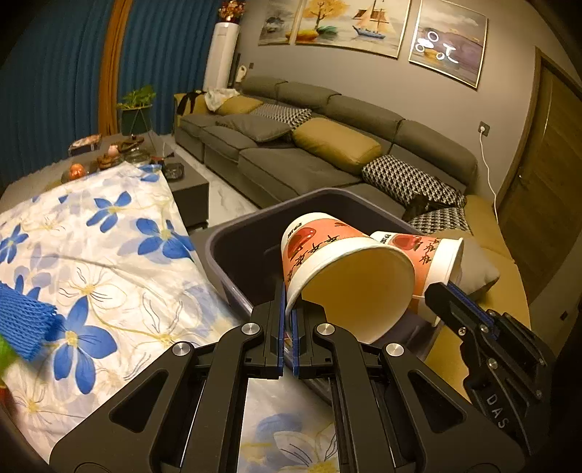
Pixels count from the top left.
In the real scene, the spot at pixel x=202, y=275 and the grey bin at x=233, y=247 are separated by 0.05 m, point to point.
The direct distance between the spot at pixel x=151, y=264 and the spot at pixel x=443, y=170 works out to 1.66 m.
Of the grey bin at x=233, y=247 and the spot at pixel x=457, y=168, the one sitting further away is the spot at pixel x=457, y=168.
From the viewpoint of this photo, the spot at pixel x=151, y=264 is 0.23 m away.
